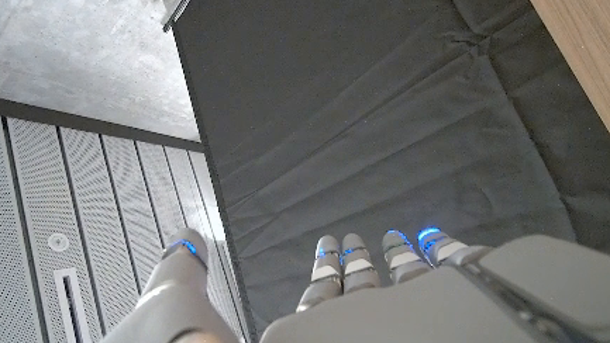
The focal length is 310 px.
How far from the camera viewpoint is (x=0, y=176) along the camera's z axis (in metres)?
1.094

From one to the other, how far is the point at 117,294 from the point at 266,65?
108.0 cm

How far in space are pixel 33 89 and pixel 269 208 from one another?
118.7 centimetres

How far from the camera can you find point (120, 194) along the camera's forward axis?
148.6cm

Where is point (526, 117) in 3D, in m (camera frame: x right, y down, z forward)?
(0.383, -0.082, 0.600)

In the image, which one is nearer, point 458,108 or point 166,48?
point 458,108

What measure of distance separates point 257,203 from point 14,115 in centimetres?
117.6

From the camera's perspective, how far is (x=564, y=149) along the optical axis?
567 mm

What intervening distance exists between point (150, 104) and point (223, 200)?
0.974m

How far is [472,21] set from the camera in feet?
2.168

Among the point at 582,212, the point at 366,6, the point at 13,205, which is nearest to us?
the point at 582,212

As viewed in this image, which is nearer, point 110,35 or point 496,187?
point 496,187

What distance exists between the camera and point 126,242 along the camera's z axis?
139.0 centimetres

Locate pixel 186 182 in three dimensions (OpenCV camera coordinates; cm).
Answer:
(-75.6, 6.5, 192.1)

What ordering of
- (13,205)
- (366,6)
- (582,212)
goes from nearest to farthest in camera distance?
(582,212), (366,6), (13,205)

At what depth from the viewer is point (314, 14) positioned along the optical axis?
867mm

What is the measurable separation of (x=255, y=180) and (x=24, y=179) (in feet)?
3.312

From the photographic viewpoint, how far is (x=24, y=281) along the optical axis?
0.991m

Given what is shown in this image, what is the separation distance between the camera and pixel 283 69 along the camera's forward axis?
35.80 inches

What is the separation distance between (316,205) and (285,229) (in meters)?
0.113

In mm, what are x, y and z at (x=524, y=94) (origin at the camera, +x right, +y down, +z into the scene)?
(381, -119, 605)

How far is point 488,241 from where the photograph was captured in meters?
0.603
